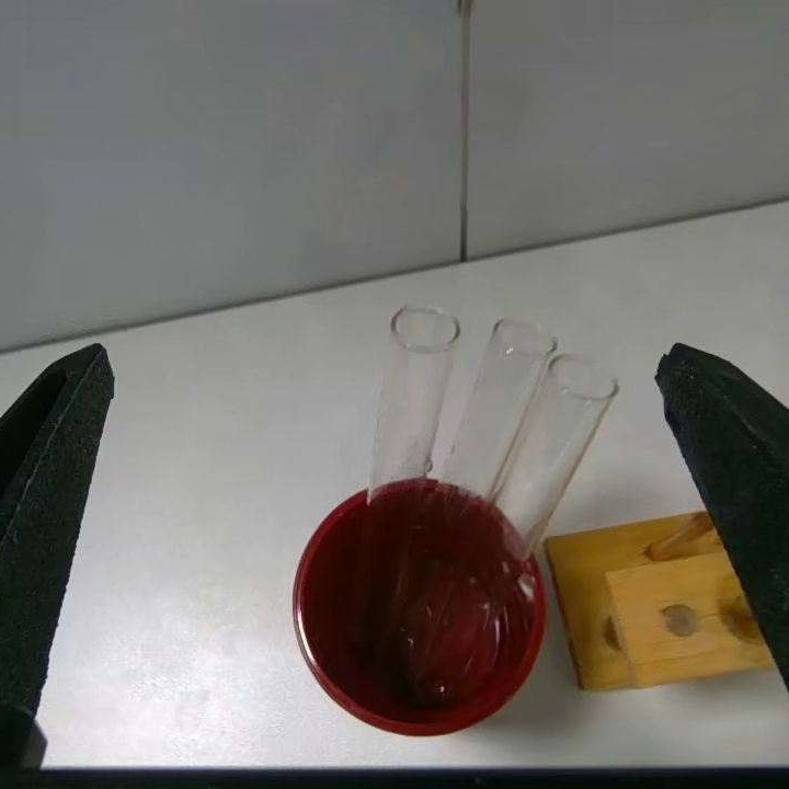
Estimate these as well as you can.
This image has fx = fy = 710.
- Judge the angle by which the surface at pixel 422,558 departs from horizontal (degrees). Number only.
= 61
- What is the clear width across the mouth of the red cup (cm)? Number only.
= 7
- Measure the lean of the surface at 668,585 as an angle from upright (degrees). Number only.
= 87
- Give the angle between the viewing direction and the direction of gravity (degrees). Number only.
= 25
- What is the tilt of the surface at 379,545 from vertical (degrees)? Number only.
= 24
